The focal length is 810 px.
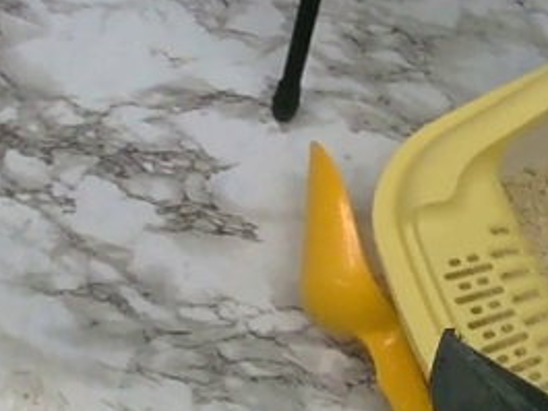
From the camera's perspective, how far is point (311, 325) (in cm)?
48.2

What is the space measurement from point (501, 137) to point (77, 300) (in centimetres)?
26.5

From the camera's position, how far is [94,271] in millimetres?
503

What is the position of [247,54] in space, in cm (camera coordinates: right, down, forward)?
(-1.9, -10.5, 57.6)

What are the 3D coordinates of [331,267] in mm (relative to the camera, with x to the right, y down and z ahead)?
(31, 34, 441)

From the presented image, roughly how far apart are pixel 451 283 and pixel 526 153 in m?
0.143

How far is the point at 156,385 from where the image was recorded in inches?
18.41

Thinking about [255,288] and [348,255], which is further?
[255,288]

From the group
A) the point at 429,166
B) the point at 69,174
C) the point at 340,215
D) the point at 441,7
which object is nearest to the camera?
the point at 429,166

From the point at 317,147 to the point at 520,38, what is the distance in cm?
19.4

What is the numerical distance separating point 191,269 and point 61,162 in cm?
12.1

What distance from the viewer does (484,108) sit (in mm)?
442

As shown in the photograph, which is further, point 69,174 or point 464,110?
point 69,174

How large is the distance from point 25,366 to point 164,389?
0.086 m

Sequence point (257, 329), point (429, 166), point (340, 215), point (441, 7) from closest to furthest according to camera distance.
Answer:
point (429, 166)
point (340, 215)
point (257, 329)
point (441, 7)

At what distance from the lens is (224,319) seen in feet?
1.592

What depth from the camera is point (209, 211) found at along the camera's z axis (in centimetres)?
52.0

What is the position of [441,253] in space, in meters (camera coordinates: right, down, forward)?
(0.081, 0.024, 0.400)

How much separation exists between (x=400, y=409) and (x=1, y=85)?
13.98 inches

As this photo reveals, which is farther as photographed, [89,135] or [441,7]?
[441,7]

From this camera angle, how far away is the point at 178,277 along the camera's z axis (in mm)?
499

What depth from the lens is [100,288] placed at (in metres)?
0.498

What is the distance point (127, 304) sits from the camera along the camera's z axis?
1.613ft
